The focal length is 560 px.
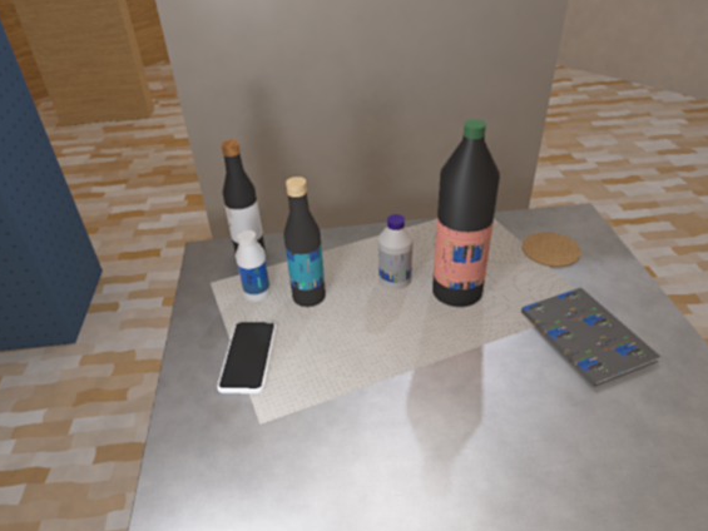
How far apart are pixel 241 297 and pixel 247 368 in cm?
18.0

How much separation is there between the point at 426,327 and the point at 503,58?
71.8 centimetres

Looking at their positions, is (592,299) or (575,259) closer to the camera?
(592,299)

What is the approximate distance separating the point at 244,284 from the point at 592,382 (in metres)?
0.571

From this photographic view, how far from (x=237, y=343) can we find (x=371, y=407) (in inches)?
9.69

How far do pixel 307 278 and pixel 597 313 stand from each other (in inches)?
18.65

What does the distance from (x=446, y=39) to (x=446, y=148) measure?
0.265 metres

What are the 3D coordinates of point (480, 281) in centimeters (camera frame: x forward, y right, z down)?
(94.1, 20.9, 2.6)

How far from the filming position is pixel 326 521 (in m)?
0.674

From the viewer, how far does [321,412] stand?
80.0 centimetres

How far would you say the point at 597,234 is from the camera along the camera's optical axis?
111.0 centimetres

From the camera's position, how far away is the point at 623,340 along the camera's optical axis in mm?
876

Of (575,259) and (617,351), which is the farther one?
(575,259)

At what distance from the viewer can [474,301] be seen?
0.961 meters

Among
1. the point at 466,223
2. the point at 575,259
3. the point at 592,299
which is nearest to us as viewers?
the point at 466,223

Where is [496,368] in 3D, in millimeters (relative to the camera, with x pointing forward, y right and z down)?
(853, 215, 156)

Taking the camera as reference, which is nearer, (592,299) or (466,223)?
(466,223)

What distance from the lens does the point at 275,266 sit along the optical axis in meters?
1.069

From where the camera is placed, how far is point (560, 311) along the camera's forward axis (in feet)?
3.051

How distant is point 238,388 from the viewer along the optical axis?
82.8 centimetres

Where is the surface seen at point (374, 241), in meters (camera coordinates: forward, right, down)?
(1.120, 0.039, -0.048)

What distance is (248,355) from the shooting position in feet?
2.888

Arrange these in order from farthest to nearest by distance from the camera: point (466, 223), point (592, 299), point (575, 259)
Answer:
1. point (575, 259)
2. point (592, 299)
3. point (466, 223)
